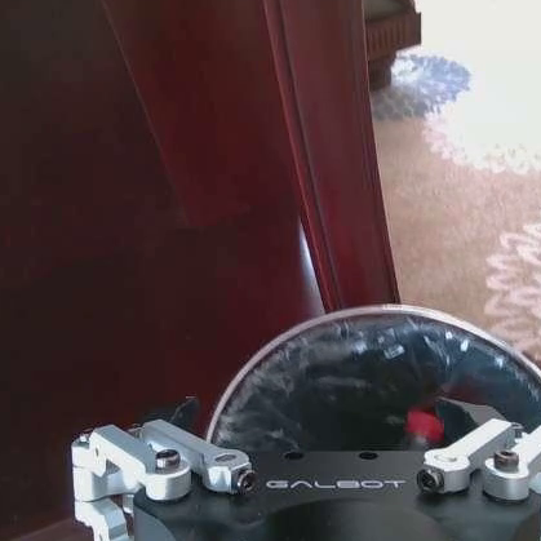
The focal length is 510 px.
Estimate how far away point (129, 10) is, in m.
0.616
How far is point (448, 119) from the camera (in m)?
1.128
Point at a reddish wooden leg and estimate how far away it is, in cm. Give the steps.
Location: (332, 198)
Edges: (291, 145), (374, 136)
Apparent size = √((374 - 291)² + (145 - 136)²) = 83 px
Real size ≈ 6.8 cm
Distance = focal length · real size / apparent size = 510 · 6.8 / 83 = 41.8 cm
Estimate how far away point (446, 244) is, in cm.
83.7
